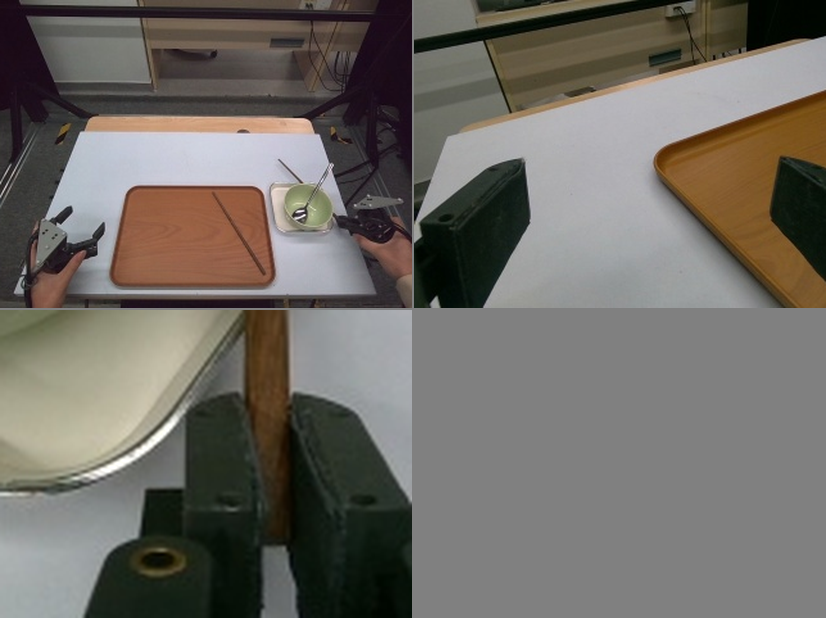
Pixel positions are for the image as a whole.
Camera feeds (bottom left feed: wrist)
depth of point (x=174, y=462) = 5.0 inches
camera depth of point (x=29, y=440) = 4.9 inches
straight-line distance point (x=10, y=499) to point (x=319, y=418) = 2.4 inches
depth reading for point (x=142, y=597) = 2.6 inches
